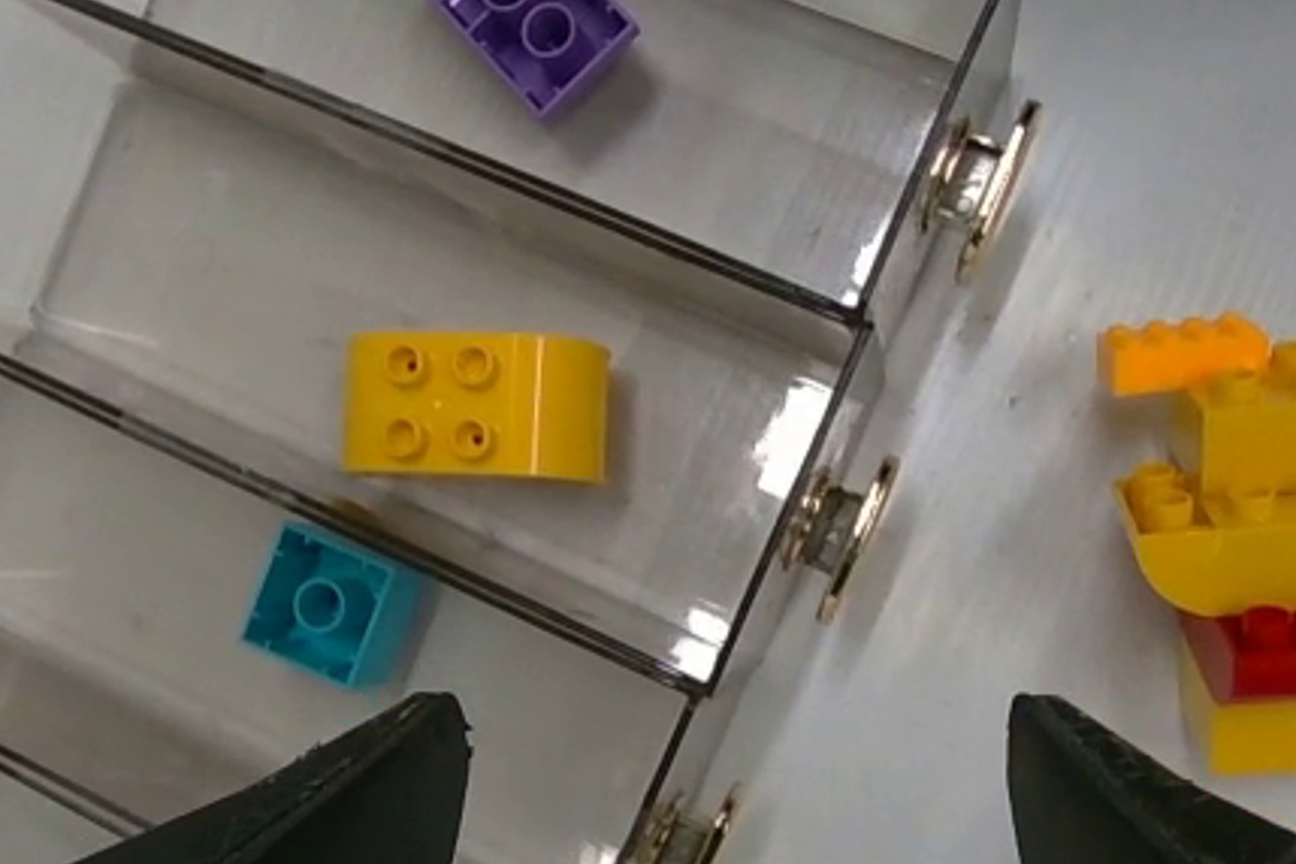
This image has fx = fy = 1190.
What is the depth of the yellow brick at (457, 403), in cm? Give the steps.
True size ~ 5.8 cm
Opposite edges: (349, 399), (606, 409)
Size in the image = sqrt((606 - 349)**2 + (409 - 399)**2) = 257 px
Distance from the camera = focal length * true size / size in the image = 1190 * 5.8 / 257 = 26.9 cm
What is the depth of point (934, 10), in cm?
28.5
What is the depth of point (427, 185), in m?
0.303
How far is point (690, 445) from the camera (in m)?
0.294
